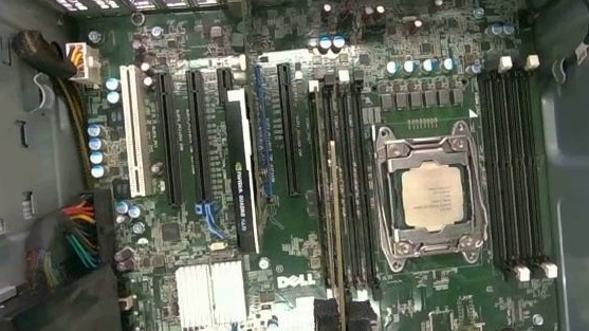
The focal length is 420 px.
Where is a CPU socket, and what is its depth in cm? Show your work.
Position in the image: (433, 197)
Edge pixels: (424, 139), (435, 254)
Span in pixels = sqrt((435 - 424)**2 + (254 - 139)**2) = 116 px
Real span ~ 8.2 cm
Depth = focal length * real span / span in pixels = 420 * 8.2 / 116 = 29.7 cm
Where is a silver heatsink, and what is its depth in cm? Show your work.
Position in the image: (213, 296)
Edge pixels: (178, 300), (244, 293)
Span in pixels = sqrt((244 - 178)**2 + (300 - 293)**2) = 66 px
Real span ~ 4.4 cm
Depth = focal length * real span / span in pixels = 420 * 4.4 / 66 = 28.0 cm
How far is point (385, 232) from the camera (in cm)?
29.6
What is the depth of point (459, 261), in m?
0.302
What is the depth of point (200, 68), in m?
0.288
